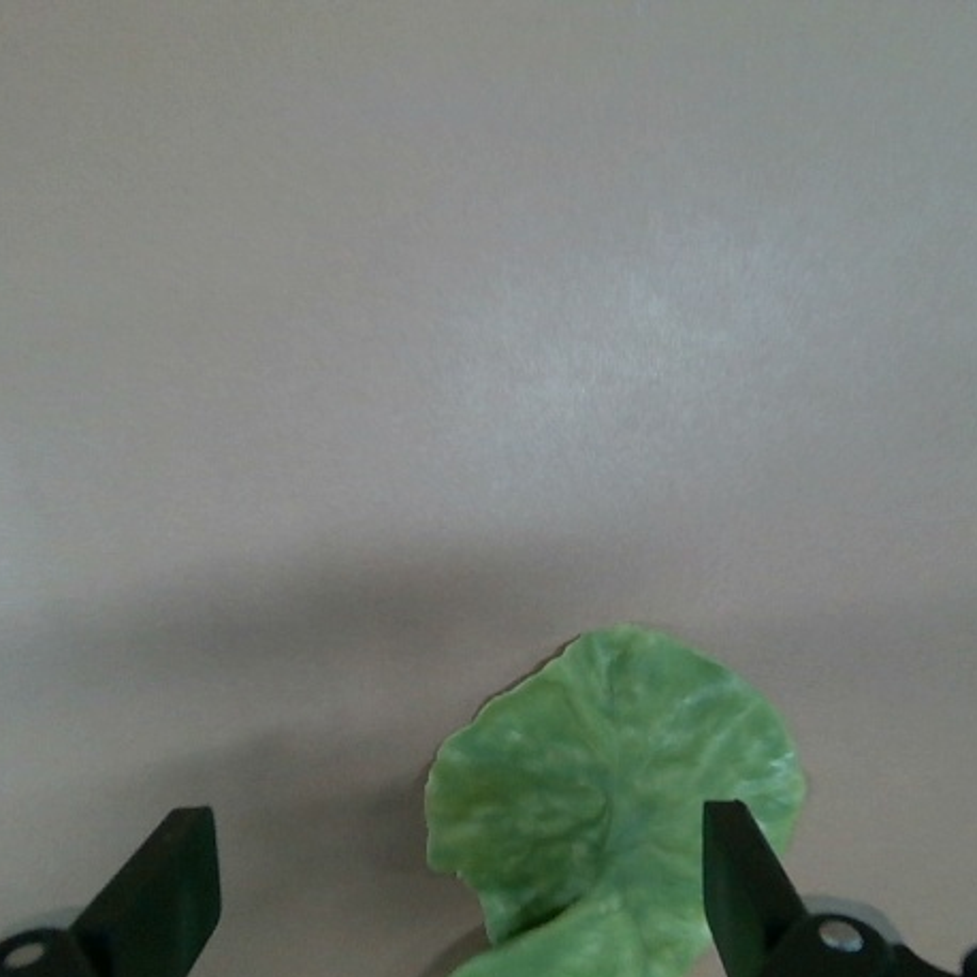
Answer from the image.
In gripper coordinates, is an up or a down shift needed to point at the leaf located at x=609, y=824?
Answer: For pointing at the leaf located at x=609, y=824, the required vertical shift in the end effector's frame is down.
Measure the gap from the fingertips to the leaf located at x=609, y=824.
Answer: The distance from the fingertips to the leaf located at x=609, y=824 is 10.6 centimeters.
